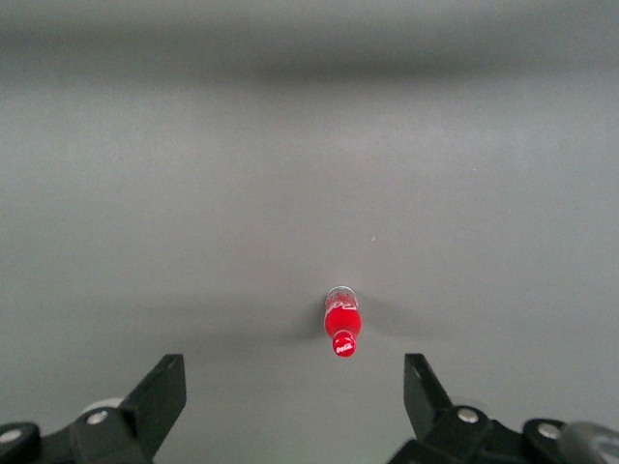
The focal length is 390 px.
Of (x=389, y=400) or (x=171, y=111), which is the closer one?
(x=171, y=111)

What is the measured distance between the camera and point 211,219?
24.48 inches

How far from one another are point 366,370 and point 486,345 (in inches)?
8.12

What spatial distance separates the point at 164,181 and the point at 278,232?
7.81 inches

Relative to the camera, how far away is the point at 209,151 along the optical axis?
0.607 meters

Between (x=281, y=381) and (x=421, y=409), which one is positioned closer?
(x=421, y=409)

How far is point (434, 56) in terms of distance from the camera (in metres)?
0.583

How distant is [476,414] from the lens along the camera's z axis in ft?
0.336

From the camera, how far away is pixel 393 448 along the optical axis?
2.324ft

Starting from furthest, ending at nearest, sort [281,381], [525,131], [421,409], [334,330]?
1. [281,381]
2. [525,131]
3. [334,330]
4. [421,409]

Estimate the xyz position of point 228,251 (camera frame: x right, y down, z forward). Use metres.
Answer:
(-0.142, 0.037, 0.629)

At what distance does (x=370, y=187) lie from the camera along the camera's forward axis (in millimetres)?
611

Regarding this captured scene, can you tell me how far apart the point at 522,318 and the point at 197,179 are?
1.896 ft

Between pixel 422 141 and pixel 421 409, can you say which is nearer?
pixel 421 409

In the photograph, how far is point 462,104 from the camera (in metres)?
0.591

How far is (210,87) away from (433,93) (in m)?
0.343

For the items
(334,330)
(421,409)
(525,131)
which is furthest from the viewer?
(525,131)

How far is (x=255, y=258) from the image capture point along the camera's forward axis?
63.0 centimetres

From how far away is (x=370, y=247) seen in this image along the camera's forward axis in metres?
0.626

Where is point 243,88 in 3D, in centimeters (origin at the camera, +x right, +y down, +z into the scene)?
(-11.1, -21.8, 59.3)

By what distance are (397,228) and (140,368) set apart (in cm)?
51.2

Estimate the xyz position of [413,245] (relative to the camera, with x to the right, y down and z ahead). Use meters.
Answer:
(0.159, 0.026, 0.623)

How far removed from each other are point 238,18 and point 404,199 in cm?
37.3
